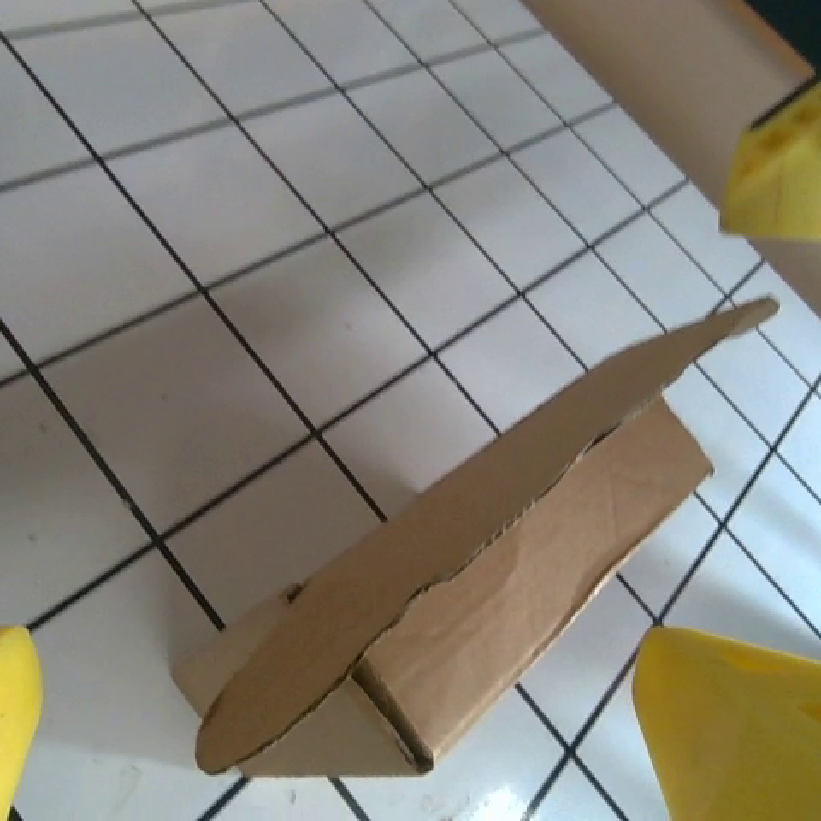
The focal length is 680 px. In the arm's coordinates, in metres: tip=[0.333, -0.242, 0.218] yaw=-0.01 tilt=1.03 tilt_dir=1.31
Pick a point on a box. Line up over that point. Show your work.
Box: pixel (394, 657)
Going straight down, the gripper lands at: (131, 751)
Gap right in the image ≈ 0.037 m
Gap up in the image ≈ 0.012 m
Image right, in the arm's axes = (cos(yaw), sin(yaw)) = (cos(-0.01), sin(-0.01)) = (1.000, -0.010)
Image up, in the arm's axes = (-sin(yaw), cos(yaw)) = (0.010, 1.000)
Move = gap right · image right + gap up · image up = 0.037 · (1.000, -0.010) + 0.012 · (0.010, 1.000) = (0.037, 0.012) m
Target = tip + move = (0.333, -0.242) + (0.037, 0.012) = (0.370, -0.230) m
Distance to move = √(0.037² + 0.012²) = 0.039 m
Lined up already (within 0.02 m)? 0.039 ≥ 0.02, so no
